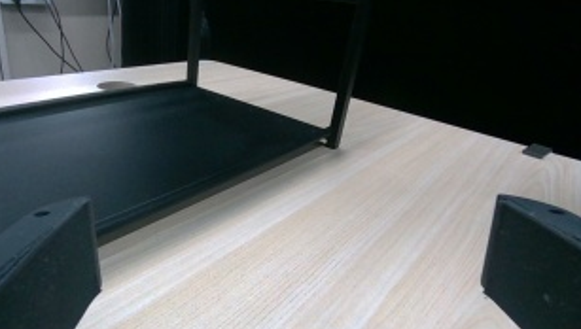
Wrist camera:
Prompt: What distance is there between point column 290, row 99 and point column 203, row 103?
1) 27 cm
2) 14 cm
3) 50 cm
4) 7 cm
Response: 2

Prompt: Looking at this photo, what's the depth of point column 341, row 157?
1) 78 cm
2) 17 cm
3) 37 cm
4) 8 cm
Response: 3

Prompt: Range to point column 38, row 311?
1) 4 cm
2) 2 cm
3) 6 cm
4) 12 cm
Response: 3

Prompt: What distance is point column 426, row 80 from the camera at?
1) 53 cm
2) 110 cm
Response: 2

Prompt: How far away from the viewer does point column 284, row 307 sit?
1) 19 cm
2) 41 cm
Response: 1

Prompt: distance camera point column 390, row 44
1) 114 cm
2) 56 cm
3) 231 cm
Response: 1

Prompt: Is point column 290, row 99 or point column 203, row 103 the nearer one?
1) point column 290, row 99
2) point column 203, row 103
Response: 2

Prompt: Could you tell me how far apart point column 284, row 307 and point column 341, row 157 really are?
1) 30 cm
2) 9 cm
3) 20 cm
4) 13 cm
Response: 3

